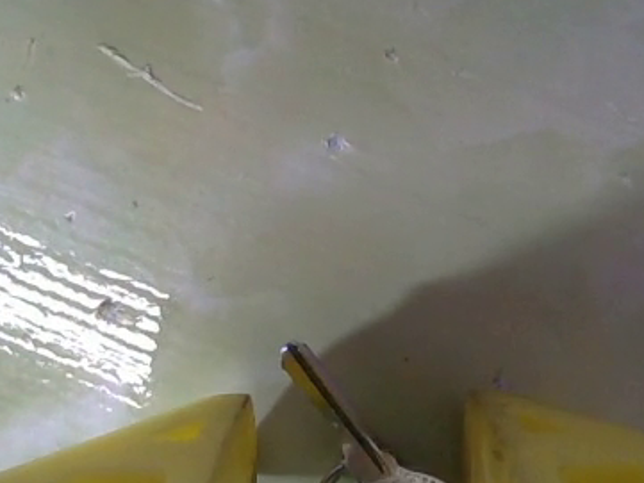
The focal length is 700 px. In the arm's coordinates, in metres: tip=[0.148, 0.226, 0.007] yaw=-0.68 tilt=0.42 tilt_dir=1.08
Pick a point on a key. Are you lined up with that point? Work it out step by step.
Key: pixel (364, 476)
Spot straight below the gripper: (360, 424)
Offset right in the picture: about 0.001 m
Offset up in the picture: about -0.006 m
Picture right, in the arm's axes = (cos(yaw), sin(yaw)) = (cos(-0.68), sin(-0.68)) = (0.778, -0.629)
Picture up, in the arm's axes = (-sin(yaw), cos(yaw)) = (0.629, 0.778)
Move = offset right * picture right + offset up * picture up = 0.001 * (0.778, -0.629) + (-0.006) * (0.629, 0.778) = (-0.003, -0.005) m
Target = tip + move = (0.148, 0.226) + (-0.003, -0.005) = (0.145, 0.221) m
Length of the move = sqrt((-0.003)^2 + (-0.005)^2) = 0.006 m
Lined up (within 0.02 m)? 0.006 < 0.02, so yes
